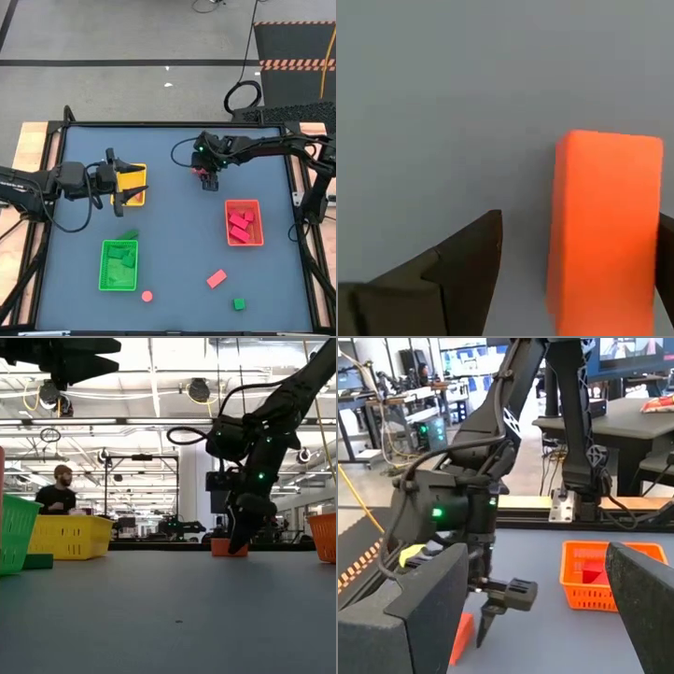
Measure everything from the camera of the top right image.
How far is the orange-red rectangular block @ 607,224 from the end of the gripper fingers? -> 2.3 centimeters
